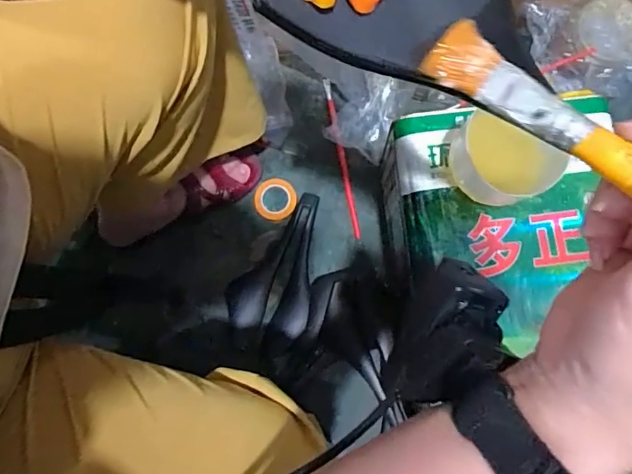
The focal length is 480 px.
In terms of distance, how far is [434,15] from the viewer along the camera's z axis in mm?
194

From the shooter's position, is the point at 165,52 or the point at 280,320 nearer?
the point at 165,52

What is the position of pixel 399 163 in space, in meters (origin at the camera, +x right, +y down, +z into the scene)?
(0.089, -0.079, 0.497)

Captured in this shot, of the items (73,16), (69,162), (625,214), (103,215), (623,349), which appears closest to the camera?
(623,349)

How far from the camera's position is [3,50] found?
33.8 centimetres

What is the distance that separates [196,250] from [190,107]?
0.32 m

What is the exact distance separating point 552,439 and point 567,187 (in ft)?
1.19

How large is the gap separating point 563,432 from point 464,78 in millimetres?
138

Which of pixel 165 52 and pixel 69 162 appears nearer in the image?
pixel 165 52

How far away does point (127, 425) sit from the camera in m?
0.35

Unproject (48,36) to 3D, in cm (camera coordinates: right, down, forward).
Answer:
(-18.0, -13.7, 33.0)

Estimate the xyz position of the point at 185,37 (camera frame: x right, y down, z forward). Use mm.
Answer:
(-96, -150, 354)

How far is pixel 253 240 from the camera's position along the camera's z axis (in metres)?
0.73

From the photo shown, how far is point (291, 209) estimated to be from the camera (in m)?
0.71

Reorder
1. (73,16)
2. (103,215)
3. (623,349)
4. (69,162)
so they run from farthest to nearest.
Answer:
(103,215) > (69,162) > (73,16) > (623,349)

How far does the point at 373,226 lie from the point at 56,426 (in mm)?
459

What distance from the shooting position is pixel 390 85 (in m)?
0.64

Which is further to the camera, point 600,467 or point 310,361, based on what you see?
point 310,361

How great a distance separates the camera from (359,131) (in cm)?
70.1

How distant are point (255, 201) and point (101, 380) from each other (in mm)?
372

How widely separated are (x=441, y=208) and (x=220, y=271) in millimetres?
370

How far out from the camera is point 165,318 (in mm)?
709

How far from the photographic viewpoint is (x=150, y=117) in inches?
15.68
